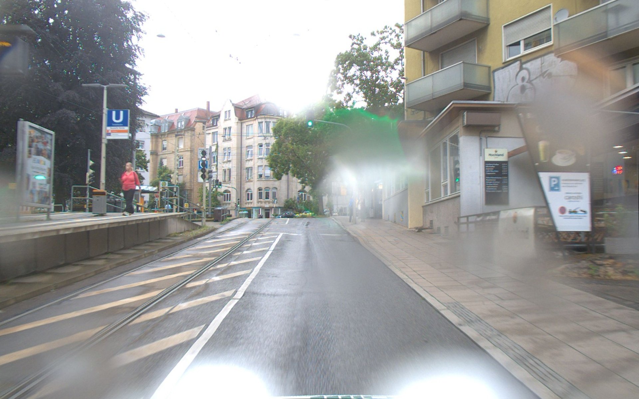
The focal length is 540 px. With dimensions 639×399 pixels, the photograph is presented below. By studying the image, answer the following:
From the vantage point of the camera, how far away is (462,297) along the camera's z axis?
793 cm

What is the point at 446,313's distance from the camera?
7102 mm

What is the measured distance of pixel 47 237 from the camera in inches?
407

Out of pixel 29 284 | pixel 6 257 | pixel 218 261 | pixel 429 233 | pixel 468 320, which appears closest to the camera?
pixel 468 320

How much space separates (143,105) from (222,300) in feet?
136

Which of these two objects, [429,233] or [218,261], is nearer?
[218,261]

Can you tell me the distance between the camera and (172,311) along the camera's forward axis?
21.9 ft

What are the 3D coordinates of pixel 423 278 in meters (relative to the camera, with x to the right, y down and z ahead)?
(1.85, 1.48, 10.08)

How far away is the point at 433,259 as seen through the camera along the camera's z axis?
42.7 ft

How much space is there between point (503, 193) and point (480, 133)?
2.07m

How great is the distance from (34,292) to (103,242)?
5447 millimetres

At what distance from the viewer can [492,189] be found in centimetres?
1820

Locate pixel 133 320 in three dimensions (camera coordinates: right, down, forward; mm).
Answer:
(-2190, 1359, 6169)

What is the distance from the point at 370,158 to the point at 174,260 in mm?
25769

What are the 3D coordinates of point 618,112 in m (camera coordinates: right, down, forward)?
(7.33, -2.00, 13.43)

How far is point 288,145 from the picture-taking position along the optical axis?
70850mm

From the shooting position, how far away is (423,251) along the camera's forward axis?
1492cm

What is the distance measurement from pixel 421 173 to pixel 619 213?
1520 cm

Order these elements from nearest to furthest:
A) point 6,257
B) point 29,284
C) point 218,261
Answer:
point 29,284
point 6,257
point 218,261

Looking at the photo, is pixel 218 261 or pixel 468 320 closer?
pixel 468 320

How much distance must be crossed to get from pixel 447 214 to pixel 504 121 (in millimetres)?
4236

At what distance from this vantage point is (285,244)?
57.4 ft

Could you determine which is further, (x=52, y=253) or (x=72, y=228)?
(x=52, y=253)
